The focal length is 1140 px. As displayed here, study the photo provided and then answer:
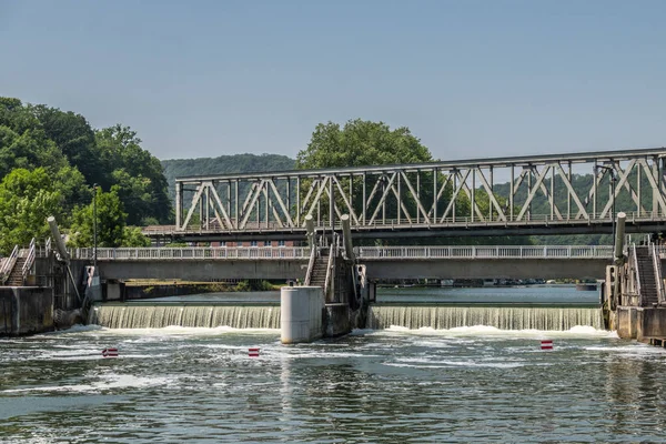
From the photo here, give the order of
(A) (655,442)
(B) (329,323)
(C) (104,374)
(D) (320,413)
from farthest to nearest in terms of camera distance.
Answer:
1. (B) (329,323)
2. (C) (104,374)
3. (D) (320,413)
4. (A) (655,442)

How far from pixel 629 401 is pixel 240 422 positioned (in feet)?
51.5

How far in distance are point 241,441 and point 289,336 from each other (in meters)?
35.1

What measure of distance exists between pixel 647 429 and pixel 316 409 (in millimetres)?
12483

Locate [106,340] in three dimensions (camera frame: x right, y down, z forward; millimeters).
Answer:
(-15407, 8024, 77375)

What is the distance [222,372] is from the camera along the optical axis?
56.2 m

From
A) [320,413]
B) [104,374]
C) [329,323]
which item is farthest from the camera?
[329,323]

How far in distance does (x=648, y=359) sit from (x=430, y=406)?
2048 centimetres

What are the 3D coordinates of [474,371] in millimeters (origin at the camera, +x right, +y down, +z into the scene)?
(6960, 7342, 56062)

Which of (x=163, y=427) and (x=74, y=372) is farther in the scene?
(x=74, y=372)

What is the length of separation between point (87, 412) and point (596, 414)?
19.2 m

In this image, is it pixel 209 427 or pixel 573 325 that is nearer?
pixel 209 427

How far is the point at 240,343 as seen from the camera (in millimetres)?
73062

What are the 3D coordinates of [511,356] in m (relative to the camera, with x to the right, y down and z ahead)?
(9.88, 7.48, 63.22)

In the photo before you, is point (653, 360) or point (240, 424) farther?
point (653, 360)

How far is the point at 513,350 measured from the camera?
67.3 meters

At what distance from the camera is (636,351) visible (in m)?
64.8

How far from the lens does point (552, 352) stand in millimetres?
65312

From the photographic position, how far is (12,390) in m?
49.8

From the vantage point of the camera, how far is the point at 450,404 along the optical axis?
147ft

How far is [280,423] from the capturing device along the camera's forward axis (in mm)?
40469

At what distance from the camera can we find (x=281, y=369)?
57.5 meters

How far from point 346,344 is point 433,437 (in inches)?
1356
